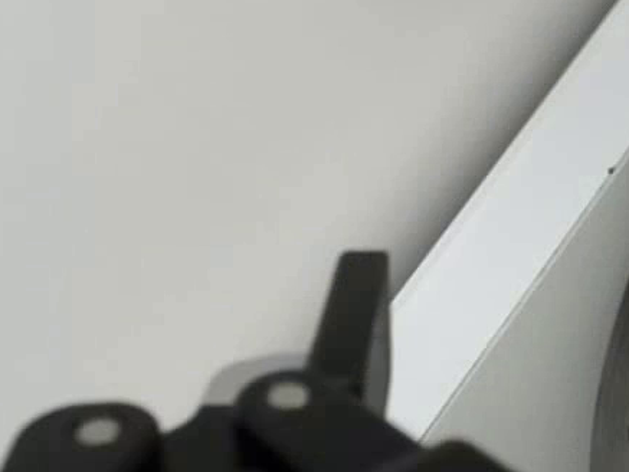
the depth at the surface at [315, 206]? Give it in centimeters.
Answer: The estimated depth of the surface at [315, 206] from the camera is 32 cm.
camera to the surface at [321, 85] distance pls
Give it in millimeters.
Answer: Looking through the camera, the surface at [321, 85] is about 300 mm away.
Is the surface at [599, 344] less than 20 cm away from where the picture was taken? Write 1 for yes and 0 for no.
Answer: 0
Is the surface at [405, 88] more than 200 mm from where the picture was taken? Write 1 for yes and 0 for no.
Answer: 1
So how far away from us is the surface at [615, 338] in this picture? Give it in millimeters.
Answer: Looking through the camera, the surface at [615, 338] is about 343 mm away.
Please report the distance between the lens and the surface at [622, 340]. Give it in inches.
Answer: From where the picture was taken, the surface at [622, 340] is about 14 in away.
